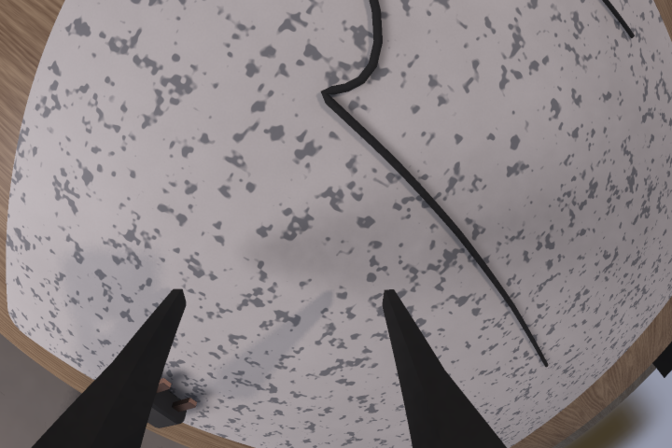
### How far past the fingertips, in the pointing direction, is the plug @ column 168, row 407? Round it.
1 centimetre

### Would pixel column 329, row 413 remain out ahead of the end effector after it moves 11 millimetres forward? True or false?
true

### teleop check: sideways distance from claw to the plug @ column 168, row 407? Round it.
8 centimetres left

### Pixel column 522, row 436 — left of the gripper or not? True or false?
false

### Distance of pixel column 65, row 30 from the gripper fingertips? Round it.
14 centimetres

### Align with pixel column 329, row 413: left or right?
right

